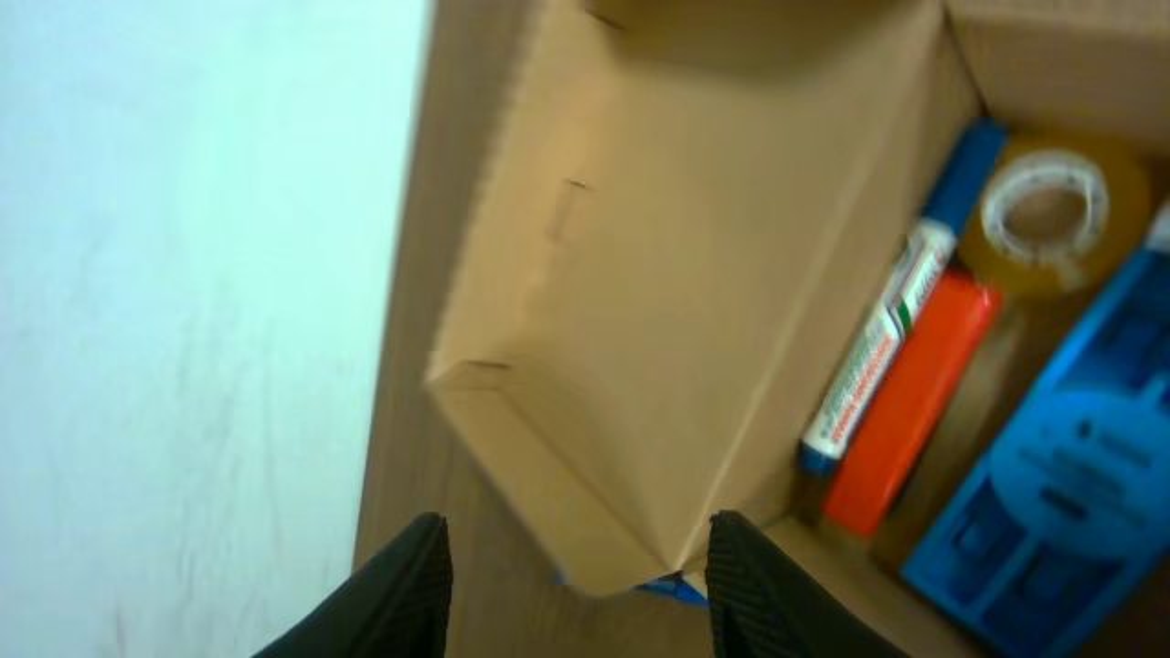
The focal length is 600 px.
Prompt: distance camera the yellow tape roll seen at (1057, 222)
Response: 210 millimetres

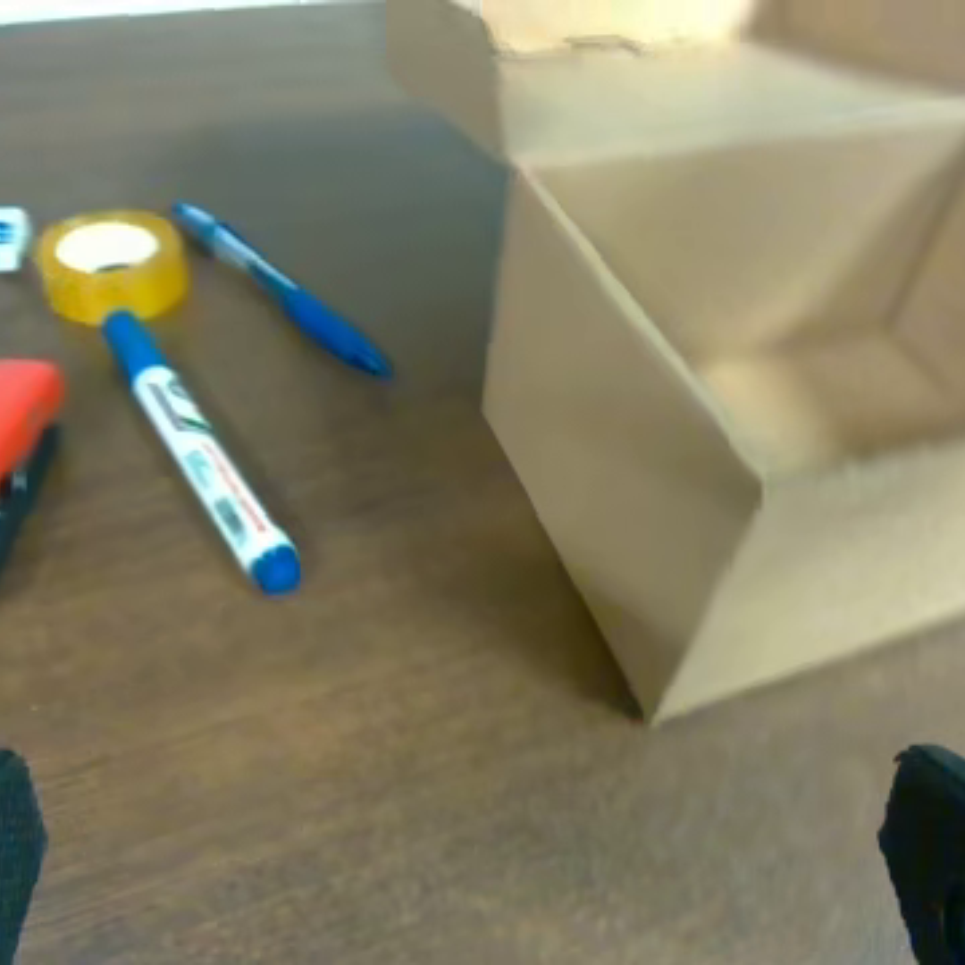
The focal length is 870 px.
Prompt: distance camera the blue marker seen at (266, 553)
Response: 260 millimetres

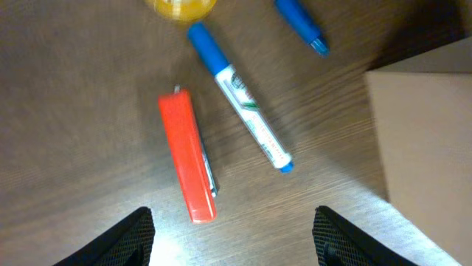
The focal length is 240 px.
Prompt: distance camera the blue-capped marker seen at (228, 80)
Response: 183 millimetres

